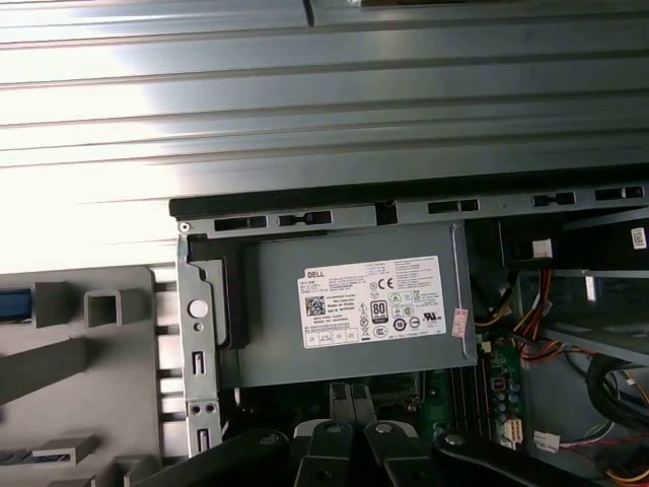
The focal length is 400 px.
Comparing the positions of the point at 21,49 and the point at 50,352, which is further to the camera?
the point at 21,49

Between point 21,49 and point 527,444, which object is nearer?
point 527,444

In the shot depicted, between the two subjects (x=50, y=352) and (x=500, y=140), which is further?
(x=500, y=140)

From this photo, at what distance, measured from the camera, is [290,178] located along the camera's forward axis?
37.9 centimetres

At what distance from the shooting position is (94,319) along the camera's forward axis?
0.329 metres

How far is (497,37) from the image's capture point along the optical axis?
392mm

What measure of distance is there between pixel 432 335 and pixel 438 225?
0.059 meters

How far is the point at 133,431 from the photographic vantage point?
1.172 ft

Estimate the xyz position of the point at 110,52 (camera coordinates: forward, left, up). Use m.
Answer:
(0.381, 0.206, 0.189)

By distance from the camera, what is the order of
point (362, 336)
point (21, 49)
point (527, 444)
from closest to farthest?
point (362, 336) → point (527, 444) → point (21, 49)

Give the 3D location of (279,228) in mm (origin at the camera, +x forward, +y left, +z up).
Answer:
(207, 23, 10)

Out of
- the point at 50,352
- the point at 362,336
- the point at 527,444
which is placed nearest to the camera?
the point at 362,336

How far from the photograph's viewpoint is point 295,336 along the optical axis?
0.214m

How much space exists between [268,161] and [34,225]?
0.226 m

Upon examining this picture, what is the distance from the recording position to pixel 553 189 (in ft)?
0.696

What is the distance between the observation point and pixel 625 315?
1.170 feet

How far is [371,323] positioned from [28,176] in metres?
0.358

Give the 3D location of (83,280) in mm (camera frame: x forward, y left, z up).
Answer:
(364, 221, -29)

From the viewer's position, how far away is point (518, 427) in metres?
0.343

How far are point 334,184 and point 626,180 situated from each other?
227 millimetres

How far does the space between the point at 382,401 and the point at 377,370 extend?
14.8 centimetres

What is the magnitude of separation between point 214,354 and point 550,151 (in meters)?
0.365

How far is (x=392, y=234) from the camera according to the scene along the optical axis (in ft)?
0.716
